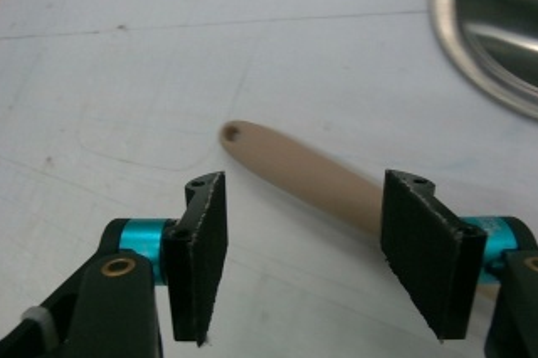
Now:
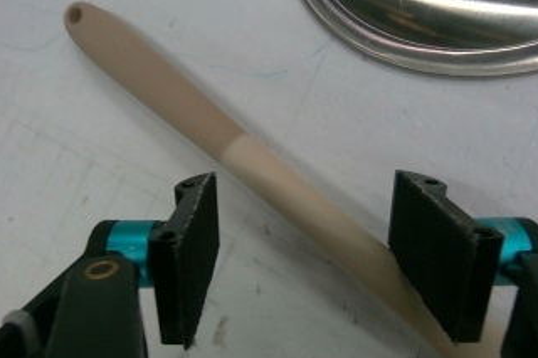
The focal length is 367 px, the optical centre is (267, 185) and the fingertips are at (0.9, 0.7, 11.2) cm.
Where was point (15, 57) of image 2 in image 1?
[168, 178]
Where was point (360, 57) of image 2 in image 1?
out of view
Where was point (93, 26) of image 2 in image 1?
[252, 140]
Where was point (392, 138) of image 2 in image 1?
out of view
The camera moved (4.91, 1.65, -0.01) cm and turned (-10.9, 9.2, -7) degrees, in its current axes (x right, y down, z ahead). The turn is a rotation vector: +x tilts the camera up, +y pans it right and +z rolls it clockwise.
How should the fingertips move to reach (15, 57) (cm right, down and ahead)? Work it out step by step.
In image 1: (168, 178)
Lens distortion: small
Without the rotation = (168, 178) rotated by (10.9, -9.2, 7) degrees = (104, 87)
Shift in x = 104 - 15 = 89 px
Pixels from centre = 104 - 267 = -163 px
Depth = (focal length * move right - pixels from centre * move ahead) / shift = (367 * 4.91 - (-163) * (-0.01)) / 89 = (1801.97 - 1.63) / 89 = 1800.34 / 89 = 20.2 cm
Right of the camera = (x - centre x) * depth / focal length = (15 - 267) * 20.2 / 367 = -13.9 cm
Down from the camera = (y - centre y) * depth / focal length = (57 - 185) * 20.2 / 367 = -7.0 cm
From the fingertips = (right, down, depth) - fingertips = (-13.9, -7.0, 20.2) - (0.9, 0.7, 11.2) = (-14.8, -7.7, 9.0) cm
Between the fingers? no
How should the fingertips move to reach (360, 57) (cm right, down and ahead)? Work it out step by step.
In image 1: out of view, so can't triangulate
Estimated depth ≈ 13.3 cm
Right of the camera = (x - centre x) * depth / focal length = (360 - 267) * 13.3 / 367 = 3.4 cm
Down from the camera = (y - centre y) * depth / focal length = (57 - 185) * 13.3 / 367 = -4.6 cm
From the fingertips = (right, down, depth) - fingertips = (3.4, -4.6, 13.3) - (0.9, 0.7, 11.2) = (2.5, -5.3, 2.1) cm
Between the fingers? no
